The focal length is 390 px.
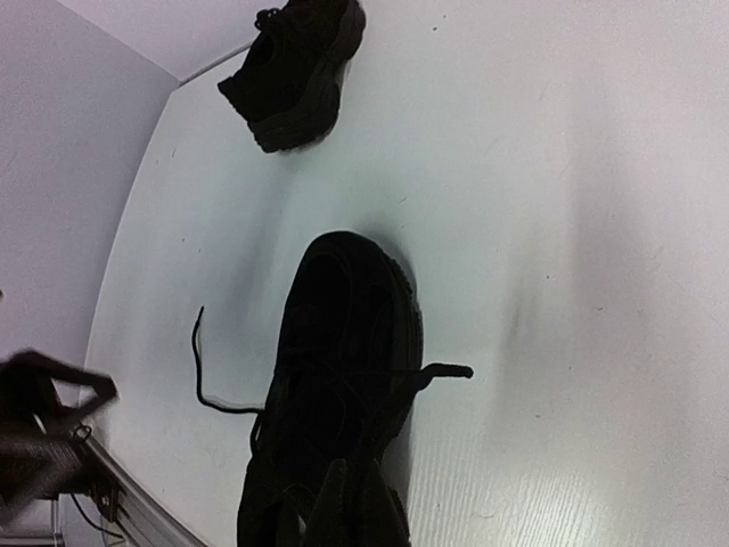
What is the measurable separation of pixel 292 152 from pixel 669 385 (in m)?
0.408

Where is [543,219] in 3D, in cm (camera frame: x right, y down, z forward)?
(13.0, -3.8, 25.0)

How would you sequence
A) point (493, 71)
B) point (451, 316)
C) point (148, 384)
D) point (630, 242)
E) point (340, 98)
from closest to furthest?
point (630, 242) → point (451, 316) → point (493, 71) → point (340, 98) → point (148, 384)

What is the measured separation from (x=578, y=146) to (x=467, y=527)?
0.913 feet

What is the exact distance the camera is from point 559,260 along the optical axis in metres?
0.237

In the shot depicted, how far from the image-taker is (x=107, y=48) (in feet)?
2.042

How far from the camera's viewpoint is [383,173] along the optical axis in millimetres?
339

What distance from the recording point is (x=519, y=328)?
241 millimetres

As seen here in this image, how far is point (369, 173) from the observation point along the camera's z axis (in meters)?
0.348

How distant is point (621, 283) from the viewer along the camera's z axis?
21.0cm

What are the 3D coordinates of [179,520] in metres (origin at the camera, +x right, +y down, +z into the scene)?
(-0.205, 0.285, 0.363)

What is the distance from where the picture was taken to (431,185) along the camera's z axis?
0.308 m

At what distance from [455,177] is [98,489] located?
0.632 metres

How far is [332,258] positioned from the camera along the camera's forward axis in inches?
10.81

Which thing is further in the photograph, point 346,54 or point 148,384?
point 148,384

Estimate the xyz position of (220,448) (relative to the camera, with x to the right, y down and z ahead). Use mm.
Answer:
(-137, 176, 356)

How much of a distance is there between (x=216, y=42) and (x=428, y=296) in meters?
0.672

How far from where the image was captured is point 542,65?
279 mm

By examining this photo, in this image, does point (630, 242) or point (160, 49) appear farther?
point (160, 49)

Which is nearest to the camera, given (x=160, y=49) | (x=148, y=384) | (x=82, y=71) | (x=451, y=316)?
(x=451, y=316)

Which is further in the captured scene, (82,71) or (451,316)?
(82,71)

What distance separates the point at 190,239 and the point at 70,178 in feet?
1.221

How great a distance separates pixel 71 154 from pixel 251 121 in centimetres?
50.1
